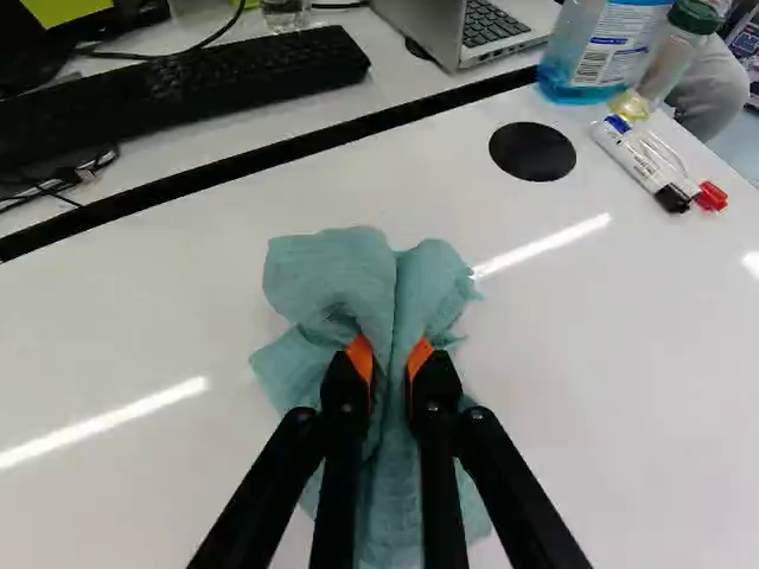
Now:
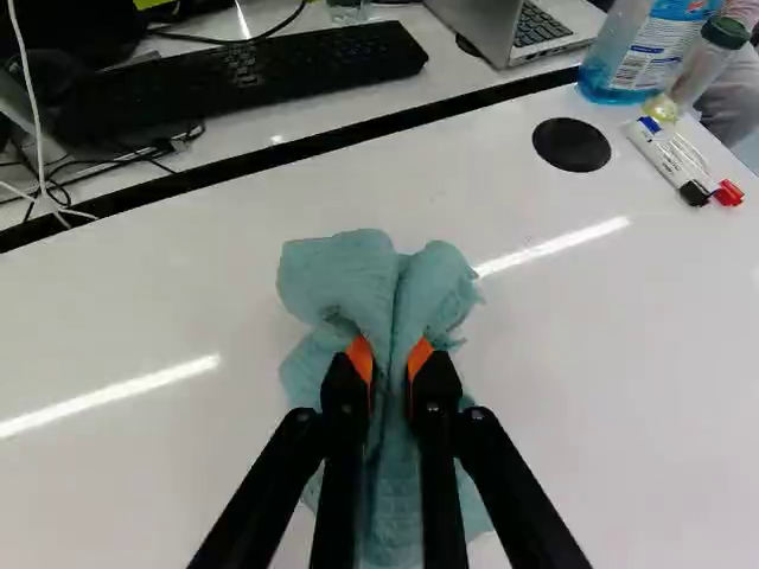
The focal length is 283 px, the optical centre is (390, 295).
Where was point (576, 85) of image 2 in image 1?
[536, 86]
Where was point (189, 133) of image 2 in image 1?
[98, 160]
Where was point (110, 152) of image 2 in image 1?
[11, 187]
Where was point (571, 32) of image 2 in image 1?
[528, 29]
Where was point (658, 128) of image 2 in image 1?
[628, 127]
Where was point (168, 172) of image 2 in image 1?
[76, 205]
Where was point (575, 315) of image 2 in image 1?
[543, 353]
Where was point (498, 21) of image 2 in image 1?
[444, 21]
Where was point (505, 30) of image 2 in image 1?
[452, 30]
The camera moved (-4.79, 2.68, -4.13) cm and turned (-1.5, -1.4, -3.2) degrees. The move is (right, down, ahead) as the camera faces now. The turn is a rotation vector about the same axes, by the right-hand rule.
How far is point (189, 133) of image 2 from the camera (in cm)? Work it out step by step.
In image 1: (98, 160)
Lens distortion: too large to triangulate
Estimated depth ~ 32.3 cm
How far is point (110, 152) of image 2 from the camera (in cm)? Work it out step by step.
In image 1: (11, 187)
Lens distortion: too large to triangulate
Estimated depth ~ 31.0 cm
